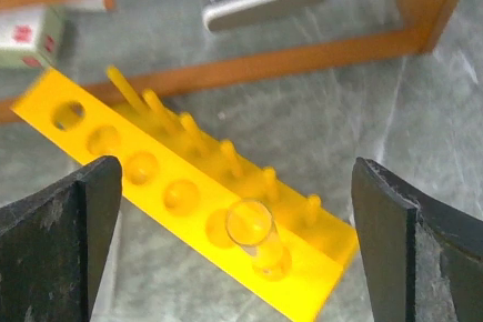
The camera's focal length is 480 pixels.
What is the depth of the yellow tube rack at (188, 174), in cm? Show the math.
Physical size ≈ 22.8 cm
Edges: (47, 70), (337, 282)
Apparent size = √((337 − 47)² + (282 − 70)²) = 359 px
Distance from the camera = focal length × physical size / apparent size = 480 × 22.8 / 359 = 30.5 cm
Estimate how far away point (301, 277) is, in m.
0.26
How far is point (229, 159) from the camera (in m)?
0.32
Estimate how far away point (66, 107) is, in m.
0.32
